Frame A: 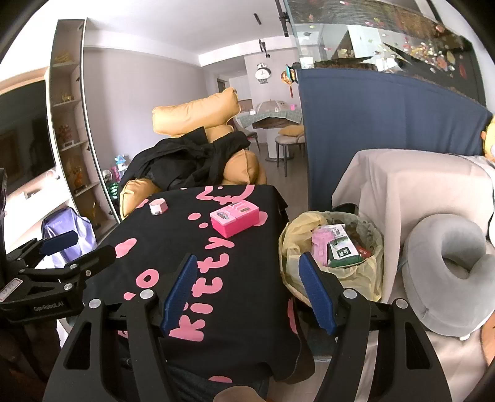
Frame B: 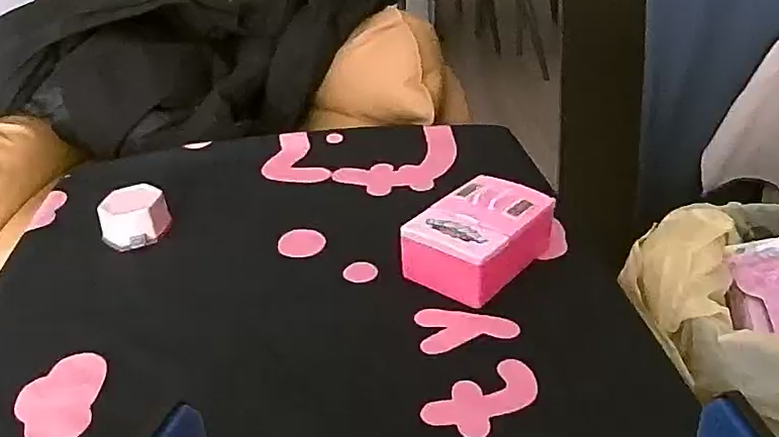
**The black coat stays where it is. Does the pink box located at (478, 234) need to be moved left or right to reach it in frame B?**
left

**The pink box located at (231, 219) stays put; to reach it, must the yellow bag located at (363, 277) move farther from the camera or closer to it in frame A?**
farther

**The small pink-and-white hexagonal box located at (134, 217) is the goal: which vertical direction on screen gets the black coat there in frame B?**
down

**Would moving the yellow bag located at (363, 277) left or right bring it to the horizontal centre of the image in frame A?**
left

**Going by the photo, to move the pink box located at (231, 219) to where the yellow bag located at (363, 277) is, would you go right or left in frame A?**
right

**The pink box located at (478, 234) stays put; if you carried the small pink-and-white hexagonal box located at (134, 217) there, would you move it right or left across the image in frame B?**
right

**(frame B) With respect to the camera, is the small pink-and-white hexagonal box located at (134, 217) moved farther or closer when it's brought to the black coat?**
farther

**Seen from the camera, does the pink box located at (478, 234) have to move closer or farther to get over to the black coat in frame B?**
farther

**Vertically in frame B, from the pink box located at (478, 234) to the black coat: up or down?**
up

